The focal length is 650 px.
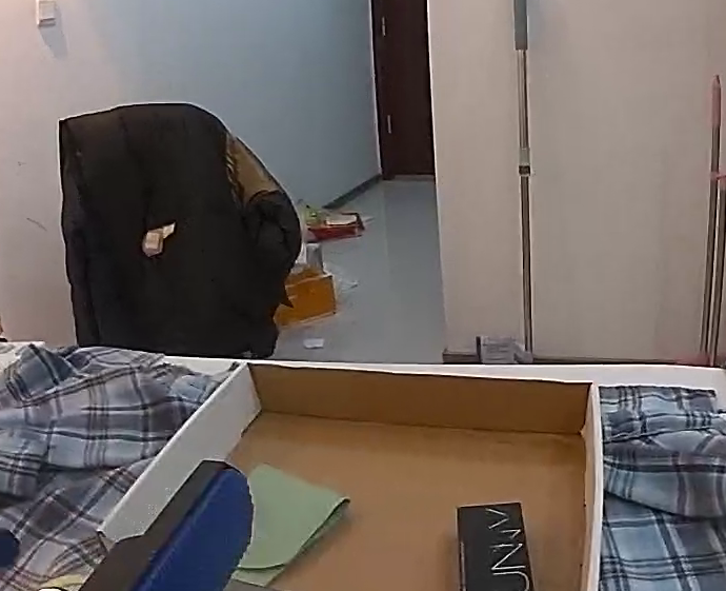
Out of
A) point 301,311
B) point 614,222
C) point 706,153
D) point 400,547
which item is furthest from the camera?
point 301,311

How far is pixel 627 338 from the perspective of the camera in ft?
5.646

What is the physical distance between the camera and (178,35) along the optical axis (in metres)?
2.540

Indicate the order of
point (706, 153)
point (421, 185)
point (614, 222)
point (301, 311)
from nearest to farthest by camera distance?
1. point (706, 153)
2. point (614, 222)
3. point (301, 311)
4. point (421, 185)

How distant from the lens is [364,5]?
425.1cm

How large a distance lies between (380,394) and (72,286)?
57.97 inches

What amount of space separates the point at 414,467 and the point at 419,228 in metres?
3.145

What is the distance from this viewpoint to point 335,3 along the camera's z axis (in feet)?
12.549

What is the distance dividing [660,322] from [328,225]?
2061 mm

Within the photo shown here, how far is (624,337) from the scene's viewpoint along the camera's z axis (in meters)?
1.723

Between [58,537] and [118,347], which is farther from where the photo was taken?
[118,347]

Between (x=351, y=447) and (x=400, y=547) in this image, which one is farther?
(x=351, y=447)

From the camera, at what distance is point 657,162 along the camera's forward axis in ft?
4.984

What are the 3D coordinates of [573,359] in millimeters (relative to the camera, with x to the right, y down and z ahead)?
(611, 190, 1811)

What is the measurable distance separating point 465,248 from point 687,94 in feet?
2.468

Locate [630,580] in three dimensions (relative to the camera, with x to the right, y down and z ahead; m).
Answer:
(0.125, 0.143, 0.277)

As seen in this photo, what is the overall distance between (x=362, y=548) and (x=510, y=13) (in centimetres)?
154.3

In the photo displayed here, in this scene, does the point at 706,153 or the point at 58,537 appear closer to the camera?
the point at 58,537

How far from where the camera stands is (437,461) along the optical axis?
0.388 metres

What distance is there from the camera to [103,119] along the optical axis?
1537 mm

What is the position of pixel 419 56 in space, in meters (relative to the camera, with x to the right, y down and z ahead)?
(0.342, -1.652, 4.276)

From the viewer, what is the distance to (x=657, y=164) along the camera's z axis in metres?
1.521

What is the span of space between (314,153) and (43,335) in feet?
7.118
